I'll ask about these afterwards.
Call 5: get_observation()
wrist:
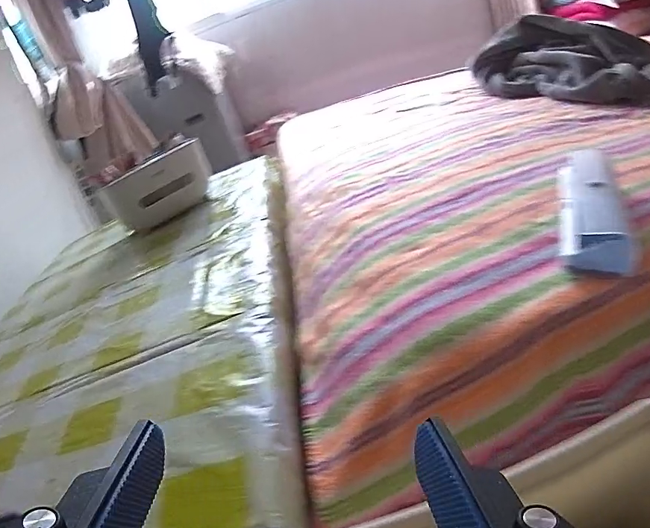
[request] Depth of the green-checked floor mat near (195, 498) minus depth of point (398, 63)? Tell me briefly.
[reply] Approximately -233.8 cm.
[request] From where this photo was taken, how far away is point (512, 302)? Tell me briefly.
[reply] Around 27.5 cm.
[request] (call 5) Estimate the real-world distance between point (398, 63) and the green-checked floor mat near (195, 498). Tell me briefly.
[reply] roughly 274.3 cm
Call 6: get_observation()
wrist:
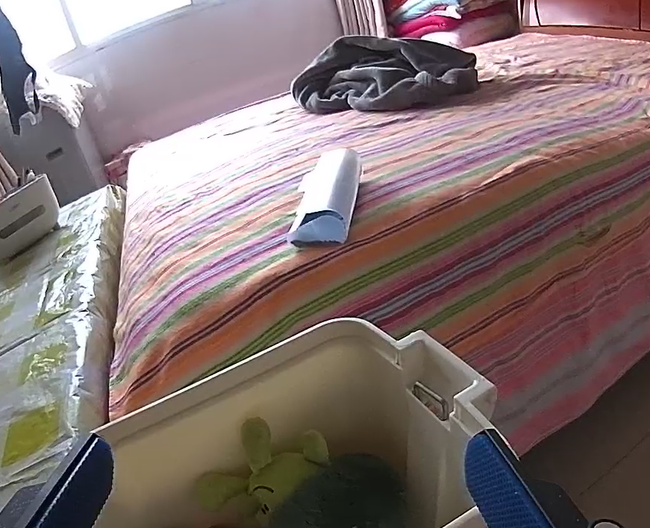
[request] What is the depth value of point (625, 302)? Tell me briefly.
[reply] About 52.9 cm from the camera.
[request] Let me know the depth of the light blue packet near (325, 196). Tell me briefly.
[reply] 39.6 cm or so.
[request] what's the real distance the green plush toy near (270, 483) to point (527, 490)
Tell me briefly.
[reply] ~21.8 cm
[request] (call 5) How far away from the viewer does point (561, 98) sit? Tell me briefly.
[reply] Close to 69.4 cm.
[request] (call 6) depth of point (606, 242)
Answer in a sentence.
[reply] It's roughly 48.1 cm from the lens.
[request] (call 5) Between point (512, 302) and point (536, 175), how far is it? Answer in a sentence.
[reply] It's about 21.5 cm.
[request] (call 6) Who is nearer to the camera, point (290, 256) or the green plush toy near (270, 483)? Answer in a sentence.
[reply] The closer one is the green plush toy near (270, 483).
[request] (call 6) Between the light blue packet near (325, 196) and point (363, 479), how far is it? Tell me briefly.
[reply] Roughly 23.6 cm in a straight line.
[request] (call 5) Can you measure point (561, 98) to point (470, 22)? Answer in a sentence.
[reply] My estimate is 219.8 cm.
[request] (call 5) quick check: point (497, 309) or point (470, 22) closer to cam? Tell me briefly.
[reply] Looks like point (497, 309).
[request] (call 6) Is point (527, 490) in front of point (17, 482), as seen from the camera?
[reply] yes
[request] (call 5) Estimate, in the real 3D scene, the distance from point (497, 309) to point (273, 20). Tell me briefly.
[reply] Just about 257.8 cm.
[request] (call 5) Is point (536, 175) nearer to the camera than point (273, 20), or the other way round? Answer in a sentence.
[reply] Point (536, 175) is closer.
